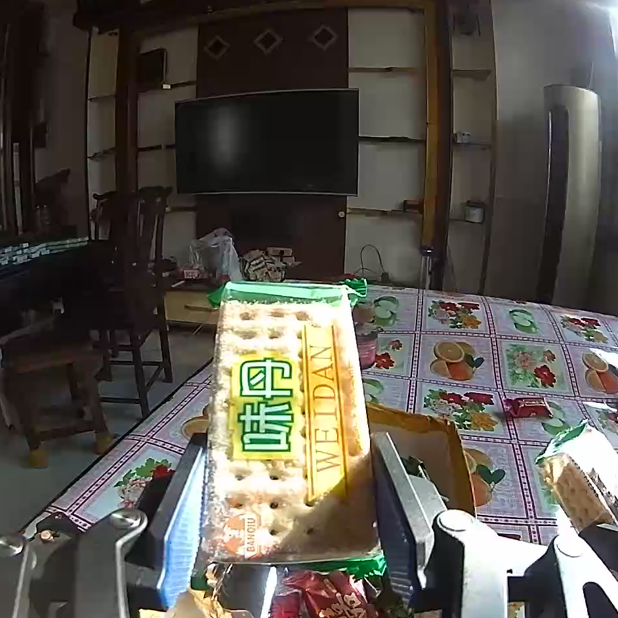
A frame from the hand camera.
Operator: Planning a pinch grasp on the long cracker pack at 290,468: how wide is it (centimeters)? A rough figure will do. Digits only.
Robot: 4
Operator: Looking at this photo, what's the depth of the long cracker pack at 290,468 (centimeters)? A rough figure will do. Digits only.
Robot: 10
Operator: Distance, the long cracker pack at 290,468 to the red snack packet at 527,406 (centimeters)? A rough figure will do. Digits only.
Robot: 44
